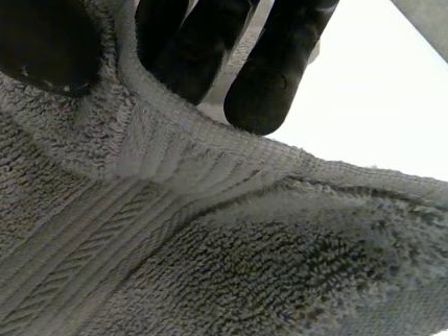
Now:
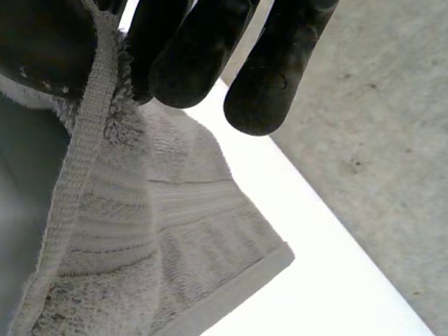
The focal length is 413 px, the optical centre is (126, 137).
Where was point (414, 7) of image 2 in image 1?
out of view
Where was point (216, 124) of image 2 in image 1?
[361, 27]
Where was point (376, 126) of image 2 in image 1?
out of view
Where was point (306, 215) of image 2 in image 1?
out of view
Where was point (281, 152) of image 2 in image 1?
[437, 55]
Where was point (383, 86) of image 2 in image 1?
out of view
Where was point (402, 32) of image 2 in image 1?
out of view
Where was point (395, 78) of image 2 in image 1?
out of view
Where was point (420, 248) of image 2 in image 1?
out of view
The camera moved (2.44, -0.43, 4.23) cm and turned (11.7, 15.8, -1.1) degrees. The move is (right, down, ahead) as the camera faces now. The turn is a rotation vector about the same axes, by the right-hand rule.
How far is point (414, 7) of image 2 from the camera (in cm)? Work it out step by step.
In image 1: out of view, so can't triangulate
Depth ≈ 57.3 cm
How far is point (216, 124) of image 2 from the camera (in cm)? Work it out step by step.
In image 1: (361, 27)
Lens distortion: small
Without the rotation = (361, 27) rotated by (-11.7, -15.8, 1.1) degrees = (224, 124)
Disparity in x = 224 − 216 = 8 px, too small to triangulate
Depth ≈ 59.4 cm
